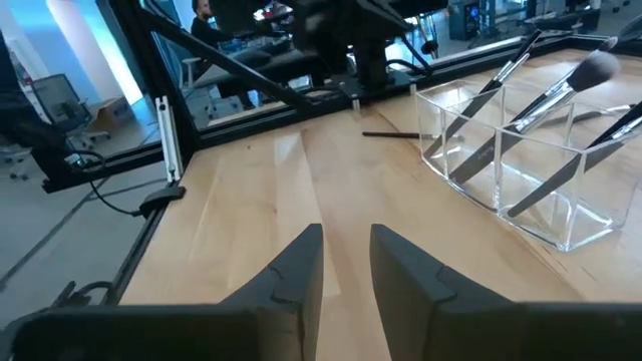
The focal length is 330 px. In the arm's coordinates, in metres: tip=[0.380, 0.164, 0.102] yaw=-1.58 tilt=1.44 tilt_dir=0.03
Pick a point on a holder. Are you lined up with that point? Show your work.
Holder: pixel (536, 153)
Where the gripper would land if lowered vertically: below the picture
Gap right in the picture ≈ 0.191 m
Gap up in the picture ≈ 0.222 m
Picture right, in the arm's axes = (cos(yaw), sin(yaw)) = (cos(-1.58), sin(-1.58)) = (-0.009, -1.000)
Picture up, in the arm's axes = (-sin(yaw), cos(yaw)) = (1.000, -0.009)
Move = gap right · picture right + gap up · picture up = 0.191 · (-0.009, -1.000) + 0.222 · (1.000, -0.009) = (0.220, -0.193) m
Goal = tip + move = (0.380, 0.164) + (0.220, -0.193) = (0.600, -0.029) m
Length of the move = √(0.220² + (-0.193)²) = 0.293 m
Lined up (within 0.02 m)? 0.293 ≥ 0.02, so no
